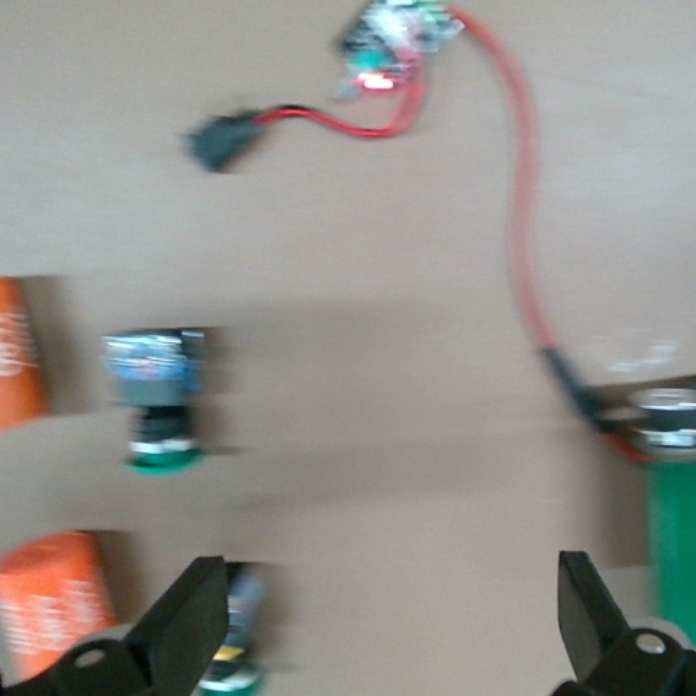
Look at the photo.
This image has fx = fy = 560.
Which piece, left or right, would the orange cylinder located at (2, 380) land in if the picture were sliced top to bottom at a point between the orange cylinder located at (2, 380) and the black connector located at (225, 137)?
left
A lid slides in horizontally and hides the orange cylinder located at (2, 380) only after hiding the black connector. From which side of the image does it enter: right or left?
right
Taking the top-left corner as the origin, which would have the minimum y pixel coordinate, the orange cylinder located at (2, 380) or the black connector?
the black connector
